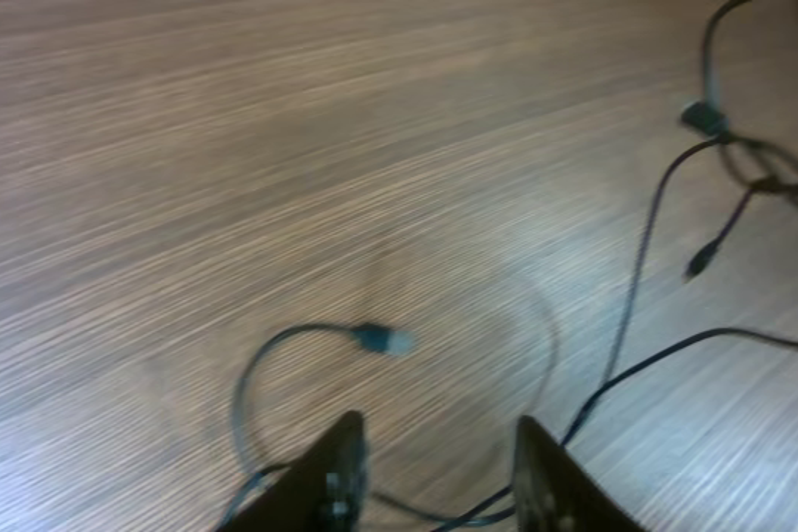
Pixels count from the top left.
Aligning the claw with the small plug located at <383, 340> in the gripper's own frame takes 3.6 centimeters to the left and 9.0 centimeters down.
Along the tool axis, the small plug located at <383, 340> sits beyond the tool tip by 16.3 centimeters.
